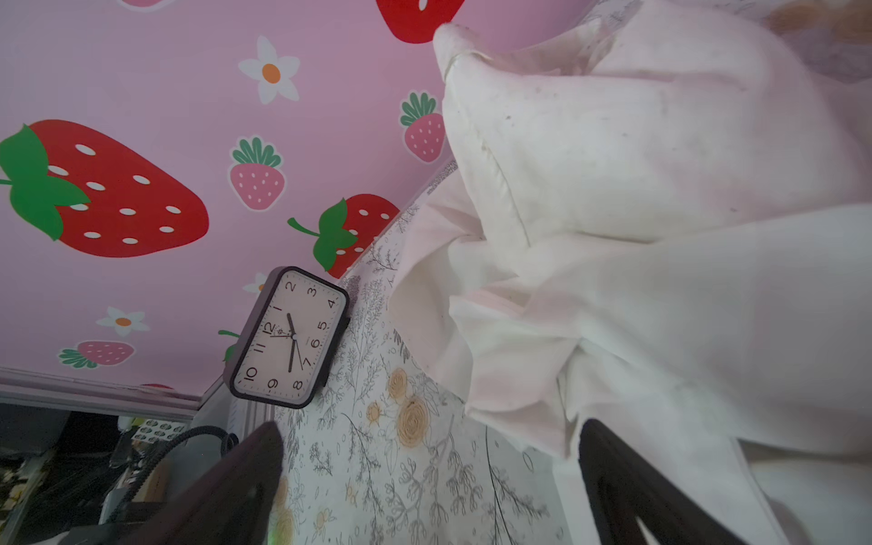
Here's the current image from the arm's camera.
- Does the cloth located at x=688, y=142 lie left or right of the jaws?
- right
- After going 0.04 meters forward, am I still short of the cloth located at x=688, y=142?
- Yes.
